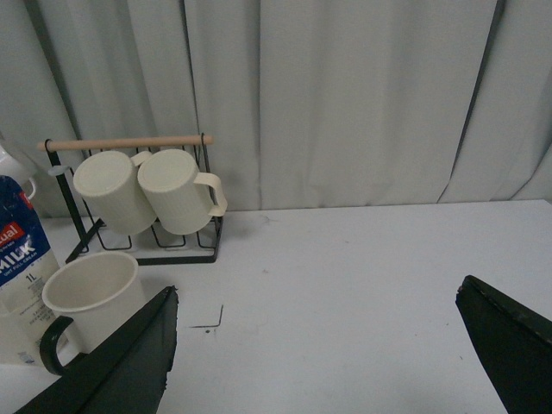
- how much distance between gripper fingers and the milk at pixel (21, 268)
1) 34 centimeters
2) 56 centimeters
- 1
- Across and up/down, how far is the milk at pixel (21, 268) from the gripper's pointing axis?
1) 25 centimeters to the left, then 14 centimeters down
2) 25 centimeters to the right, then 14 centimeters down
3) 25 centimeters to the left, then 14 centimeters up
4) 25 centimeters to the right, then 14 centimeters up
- 1
